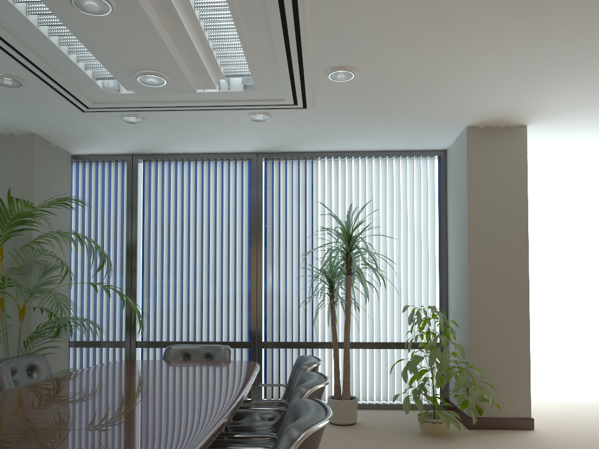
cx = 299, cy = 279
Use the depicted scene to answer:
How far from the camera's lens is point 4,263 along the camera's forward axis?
17.7 feet

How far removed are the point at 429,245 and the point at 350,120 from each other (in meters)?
1.94

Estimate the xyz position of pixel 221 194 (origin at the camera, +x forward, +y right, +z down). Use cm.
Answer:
(633, -96, -104)

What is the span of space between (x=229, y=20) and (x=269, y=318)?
3.63 m

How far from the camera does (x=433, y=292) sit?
6122 millimetres

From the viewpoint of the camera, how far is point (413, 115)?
4.91 meters

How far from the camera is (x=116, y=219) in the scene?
6384 millimetres

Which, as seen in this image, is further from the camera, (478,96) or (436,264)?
(436,264)

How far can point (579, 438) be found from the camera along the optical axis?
478 cm

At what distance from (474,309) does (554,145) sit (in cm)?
228

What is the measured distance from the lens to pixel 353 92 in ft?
14.3

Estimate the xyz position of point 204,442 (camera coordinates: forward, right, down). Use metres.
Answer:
(2.06, -0.38, 0.65)

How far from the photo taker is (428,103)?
461cm

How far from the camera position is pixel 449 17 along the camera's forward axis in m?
3.18

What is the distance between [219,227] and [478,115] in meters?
3.15

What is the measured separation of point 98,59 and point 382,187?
142 inches

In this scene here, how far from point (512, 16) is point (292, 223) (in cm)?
354

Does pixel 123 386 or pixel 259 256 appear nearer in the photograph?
pixel 123 386

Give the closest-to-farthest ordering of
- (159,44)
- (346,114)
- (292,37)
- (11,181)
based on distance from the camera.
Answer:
(159,44) < (292,37) < (346,114) < (11,181)

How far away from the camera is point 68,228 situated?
615cm

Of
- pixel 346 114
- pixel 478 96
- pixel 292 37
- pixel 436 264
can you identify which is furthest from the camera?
pixel 436 264

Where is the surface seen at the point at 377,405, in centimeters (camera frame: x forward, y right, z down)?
(601, 90, 147)

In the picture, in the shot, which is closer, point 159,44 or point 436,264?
point 159,44
